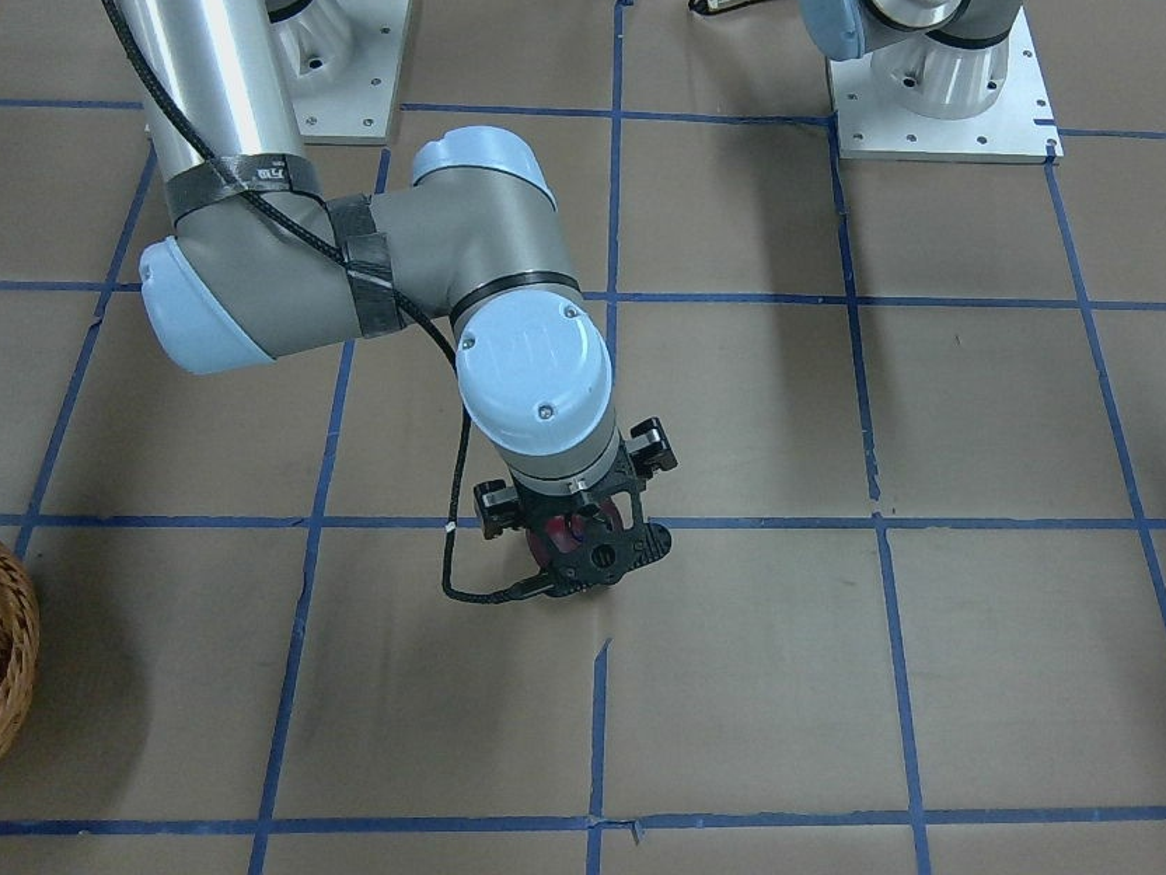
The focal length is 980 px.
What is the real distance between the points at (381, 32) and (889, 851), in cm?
98.3
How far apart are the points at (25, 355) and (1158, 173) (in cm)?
117.2
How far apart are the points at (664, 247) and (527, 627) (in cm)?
40.8
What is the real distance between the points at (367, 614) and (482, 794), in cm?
17.3
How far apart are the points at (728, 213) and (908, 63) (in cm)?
26.5
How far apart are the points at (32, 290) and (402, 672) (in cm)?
53.8
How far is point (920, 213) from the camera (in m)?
1.041
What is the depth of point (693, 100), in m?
1.107
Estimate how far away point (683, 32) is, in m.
1.160
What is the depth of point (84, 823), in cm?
71.7
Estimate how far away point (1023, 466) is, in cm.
90.1
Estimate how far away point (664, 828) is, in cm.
73.3
